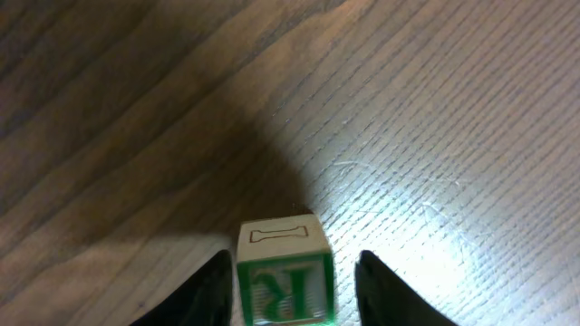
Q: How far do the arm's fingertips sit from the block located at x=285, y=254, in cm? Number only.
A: 1.4
